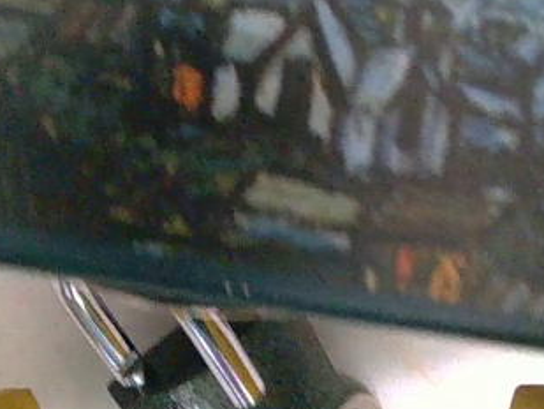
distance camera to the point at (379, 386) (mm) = 131
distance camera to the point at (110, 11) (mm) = 47
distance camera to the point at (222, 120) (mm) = 49
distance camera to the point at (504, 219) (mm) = 53
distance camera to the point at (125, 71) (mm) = 47
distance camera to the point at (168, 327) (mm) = 124
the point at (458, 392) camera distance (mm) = 134
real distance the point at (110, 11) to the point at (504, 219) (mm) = 33
